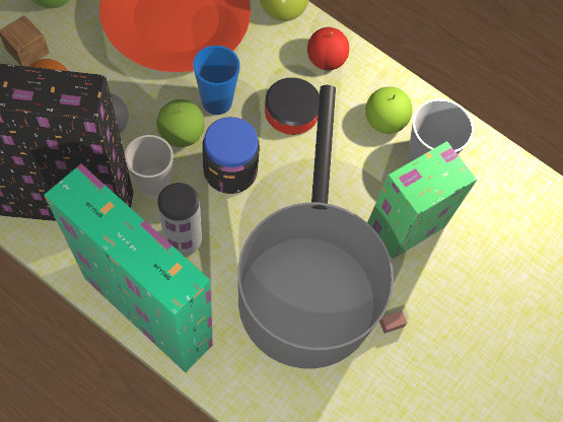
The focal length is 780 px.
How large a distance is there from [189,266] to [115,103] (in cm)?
40.4

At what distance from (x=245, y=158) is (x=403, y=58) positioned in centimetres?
140.0

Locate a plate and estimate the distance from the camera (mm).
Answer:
[173, 8], 1281 mm

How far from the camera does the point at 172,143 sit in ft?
3.775

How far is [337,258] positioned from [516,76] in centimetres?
146.6

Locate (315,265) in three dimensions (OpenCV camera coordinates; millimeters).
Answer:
(49, 78, 1117)

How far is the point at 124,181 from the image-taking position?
106.0 centimetres

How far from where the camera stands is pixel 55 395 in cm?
188.1

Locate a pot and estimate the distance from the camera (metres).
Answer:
(313, 272), 1.113 metres

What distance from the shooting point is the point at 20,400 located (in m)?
1.871

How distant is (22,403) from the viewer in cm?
186.8

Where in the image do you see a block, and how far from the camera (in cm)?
(23, 42), 118.4 cm

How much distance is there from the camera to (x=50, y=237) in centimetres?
111.0

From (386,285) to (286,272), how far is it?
0.521 feet

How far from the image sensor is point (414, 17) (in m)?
2.422

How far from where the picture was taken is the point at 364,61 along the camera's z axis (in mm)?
1272

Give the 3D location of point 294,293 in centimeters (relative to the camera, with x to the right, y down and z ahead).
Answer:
(1.9, 11.6, 109.7)
